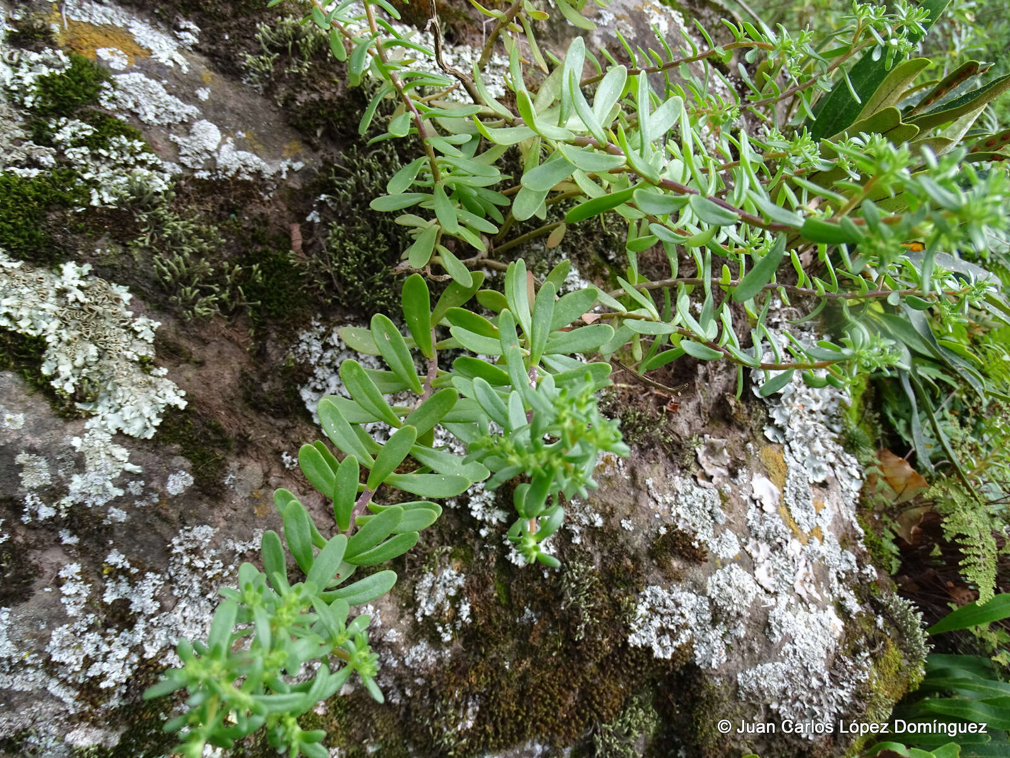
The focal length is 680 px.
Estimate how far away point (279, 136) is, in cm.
24.7
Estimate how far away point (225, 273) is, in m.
0.228
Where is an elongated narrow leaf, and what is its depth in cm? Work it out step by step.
Location: (429, 484)
Edge pixels: (386, 481), (469, 486)
Apparent size = sqrt((469 - 386)^2 + (486 - 481)^2) = 83 px
Real size ≈ 2.3 cm
Distance from the camera = focal length * real size / apparent size = 680 * 2.3 / 83 = 18.8 cm
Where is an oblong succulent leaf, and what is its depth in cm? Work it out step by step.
Location: (395, 351)
Edge pixels: (375, 314), (419, 393)
Apparent size = sqrt((419 - 375)^2 + (393 - 314)^2) = 90 px
Real size ≈ 2.6 cm
Distance from the camera = focal length * real size / apparent size = 680 * 2.6 / 90 = 19.6 cm
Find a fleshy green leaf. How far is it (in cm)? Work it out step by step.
Location: (418, 313)
Edge pixels: (412, 274), (425, 357)
Apparent size = sqrt((425 - 412)^2 + (357 - 274)^2) = 84 px
Real size ≈ 2.5 cm
Distance from the camera = focal length * real size / apparent size = 680 * 2.5 / 84 = 20.2 cm
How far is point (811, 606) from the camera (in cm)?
26.5
